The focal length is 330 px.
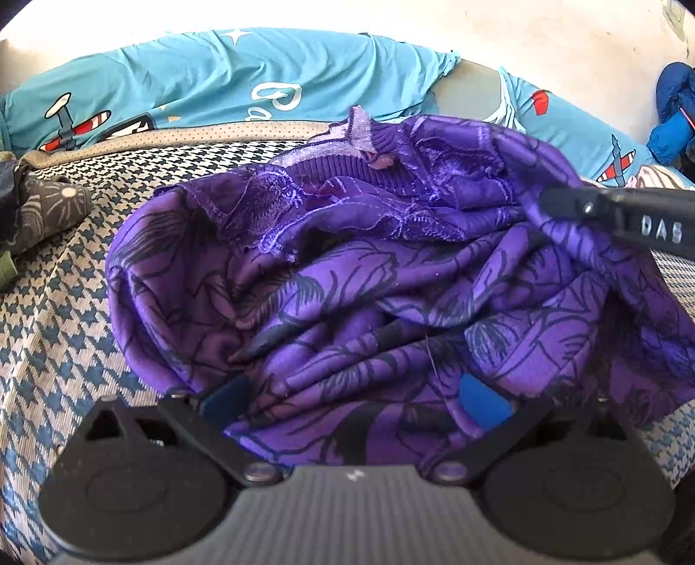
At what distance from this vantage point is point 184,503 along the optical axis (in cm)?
4.6

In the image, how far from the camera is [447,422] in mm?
141

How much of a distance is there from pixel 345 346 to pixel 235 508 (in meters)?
0.106

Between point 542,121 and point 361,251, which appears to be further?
point 542,121

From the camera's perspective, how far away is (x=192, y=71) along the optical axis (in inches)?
13.52

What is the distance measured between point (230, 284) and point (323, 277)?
0.054 meters

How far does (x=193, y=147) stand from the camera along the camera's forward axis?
0.365m

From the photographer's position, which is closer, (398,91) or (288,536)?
(288,536)

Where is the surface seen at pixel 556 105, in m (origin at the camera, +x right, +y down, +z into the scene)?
(0.402, -0.389, 0.467)

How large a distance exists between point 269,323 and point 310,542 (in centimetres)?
12.3

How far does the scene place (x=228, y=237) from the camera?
0.176 metres

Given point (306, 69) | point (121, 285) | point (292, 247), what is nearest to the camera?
point (121, 285)

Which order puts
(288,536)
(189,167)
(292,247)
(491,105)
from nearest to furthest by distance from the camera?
(288,536), (292,247), (189,167), (491,105)

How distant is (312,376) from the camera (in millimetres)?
143

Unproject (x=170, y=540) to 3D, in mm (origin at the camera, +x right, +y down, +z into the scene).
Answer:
(-31, 40, 36)

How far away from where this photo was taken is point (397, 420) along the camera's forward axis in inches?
5.46

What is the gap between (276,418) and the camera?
135mm

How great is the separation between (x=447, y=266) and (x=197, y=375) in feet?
0.433

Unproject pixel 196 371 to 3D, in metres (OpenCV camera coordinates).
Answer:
(-0.071, 0.032, 0.131)

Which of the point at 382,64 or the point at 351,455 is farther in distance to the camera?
the point at 382,64

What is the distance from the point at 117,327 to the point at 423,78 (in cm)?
50.5

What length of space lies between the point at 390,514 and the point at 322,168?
17.7 centimetres

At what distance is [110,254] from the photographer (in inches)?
5.25
